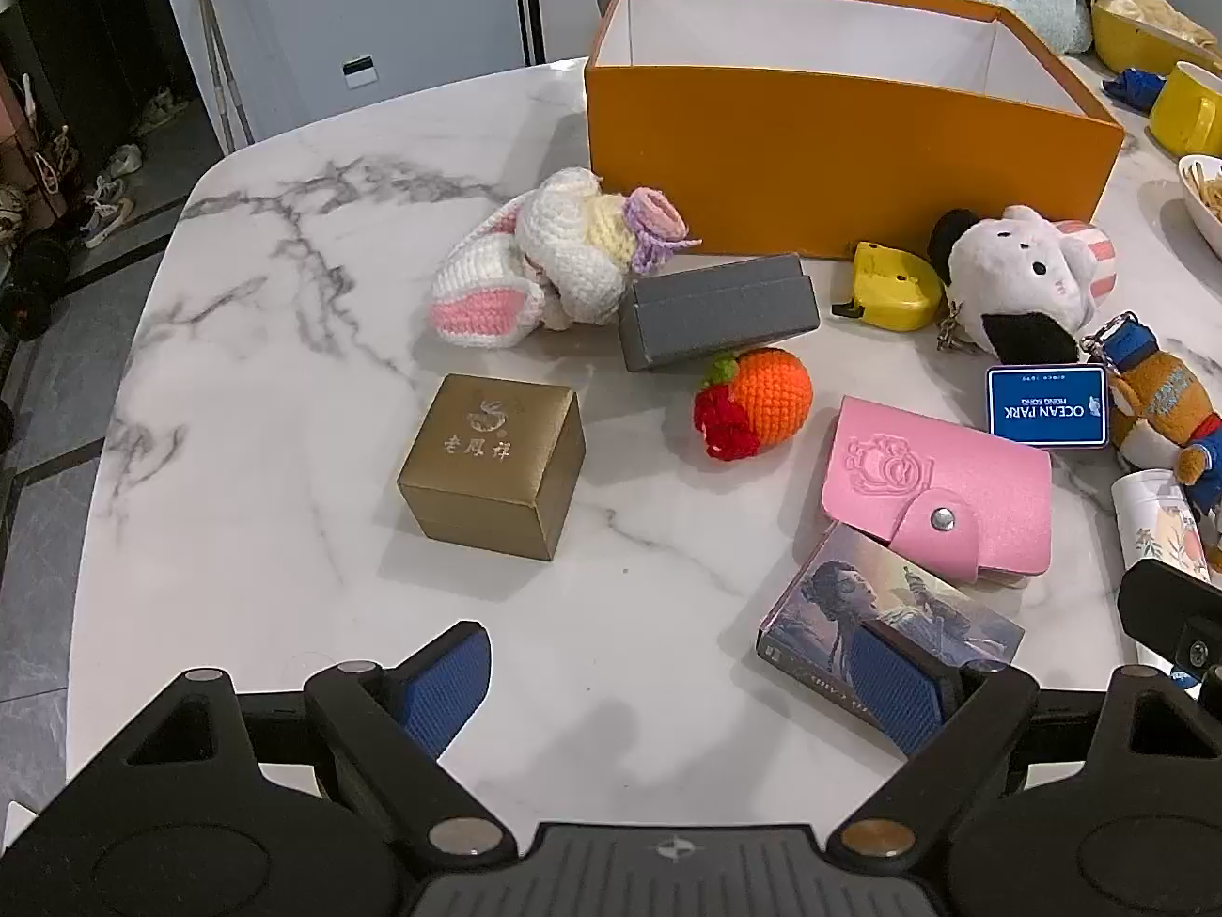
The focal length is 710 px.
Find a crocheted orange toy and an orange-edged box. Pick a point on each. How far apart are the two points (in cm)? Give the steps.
Crocheted orange toy: at (755, 398), depth ≈ 28.5 cm
Orange-edged box: at (802, 113), depth ≈ 31.1 cm
Difference across the image ≈ 14.8 cm
Depth difference = 31.1 − 28.5 = 2.6 cm
Straight-line distance = √(difference across the image² + depth difference²) = √(14.8² + 2.6²) = 15.0 cm
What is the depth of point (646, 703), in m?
0.247
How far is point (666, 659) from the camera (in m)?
0.256
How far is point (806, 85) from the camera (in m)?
0.298
